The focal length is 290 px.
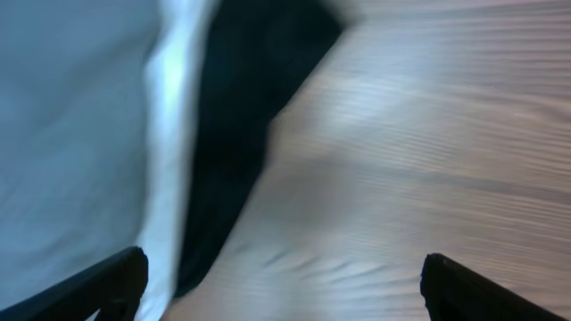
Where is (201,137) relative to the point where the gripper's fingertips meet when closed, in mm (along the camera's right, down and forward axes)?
(-64, -52, 126)

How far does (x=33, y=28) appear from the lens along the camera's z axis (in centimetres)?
23.9

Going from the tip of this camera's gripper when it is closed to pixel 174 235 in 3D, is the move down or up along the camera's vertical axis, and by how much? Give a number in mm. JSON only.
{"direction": "down", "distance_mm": 26}

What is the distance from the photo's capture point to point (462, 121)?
236 mm

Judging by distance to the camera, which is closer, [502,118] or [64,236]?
[502,118]

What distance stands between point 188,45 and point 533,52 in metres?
0.26

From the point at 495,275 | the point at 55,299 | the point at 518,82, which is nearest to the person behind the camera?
the point at 55,299

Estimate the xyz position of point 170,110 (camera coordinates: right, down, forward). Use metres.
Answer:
(-0.079, -0.035, 0.198)

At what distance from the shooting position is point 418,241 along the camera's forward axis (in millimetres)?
258

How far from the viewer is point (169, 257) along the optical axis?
23.8 centimetres

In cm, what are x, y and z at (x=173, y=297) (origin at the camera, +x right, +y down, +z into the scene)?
(-10.4, 12.5, 26.4)

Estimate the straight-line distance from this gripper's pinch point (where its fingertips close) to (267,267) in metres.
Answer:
0.19

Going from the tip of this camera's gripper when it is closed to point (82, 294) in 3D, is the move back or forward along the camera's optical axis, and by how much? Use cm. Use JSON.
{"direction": "back", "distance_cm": 2.9}

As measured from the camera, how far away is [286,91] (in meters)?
0.23

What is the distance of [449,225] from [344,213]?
0.302 feet

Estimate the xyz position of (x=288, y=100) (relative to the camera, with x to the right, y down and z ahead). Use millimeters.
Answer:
(2, -51, 242)

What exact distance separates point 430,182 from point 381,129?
0.06m

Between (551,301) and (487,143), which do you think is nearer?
(487,143)

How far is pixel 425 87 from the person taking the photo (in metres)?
0.23

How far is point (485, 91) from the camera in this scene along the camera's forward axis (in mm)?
231

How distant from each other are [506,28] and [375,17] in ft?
0.33

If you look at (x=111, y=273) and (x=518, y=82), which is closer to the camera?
(x=111, y=273)

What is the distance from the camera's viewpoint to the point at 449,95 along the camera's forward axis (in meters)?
0.23

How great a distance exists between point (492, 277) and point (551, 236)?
0.06m

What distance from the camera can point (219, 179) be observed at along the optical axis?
0.778ft

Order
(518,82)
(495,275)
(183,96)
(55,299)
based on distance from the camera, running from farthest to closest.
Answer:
(495,275) → (518,82) → (183,96) → (55,299)

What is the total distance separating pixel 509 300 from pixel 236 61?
0.649 ft
